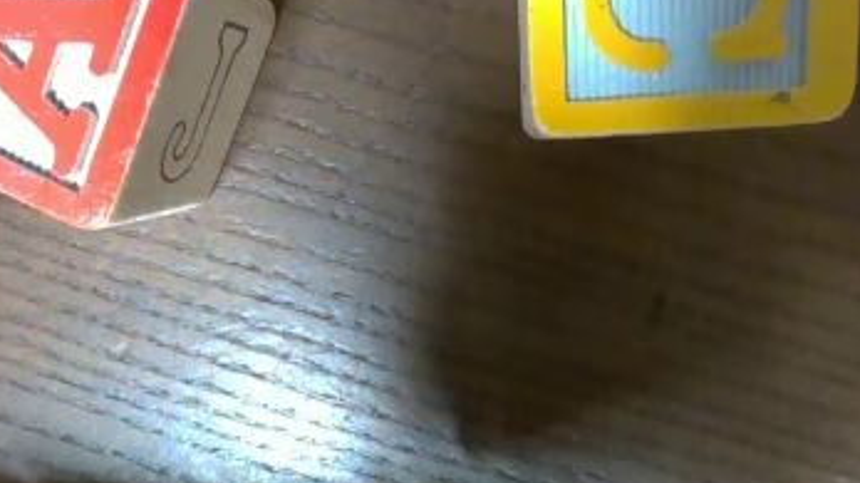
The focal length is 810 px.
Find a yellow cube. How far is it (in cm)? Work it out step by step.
Location: (692, 1)
Edge pixels: (524, 22), (858, 22)
Size in pixels = 858 − 524 = 334 px
True size ≈ 3.0 cm
Depth = focal length × true size / size in pixels = 810 × 3.0 / 334 = 7.3 cm
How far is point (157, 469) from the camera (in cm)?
12.1
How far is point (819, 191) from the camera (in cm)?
10.5
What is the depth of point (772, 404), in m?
0.112
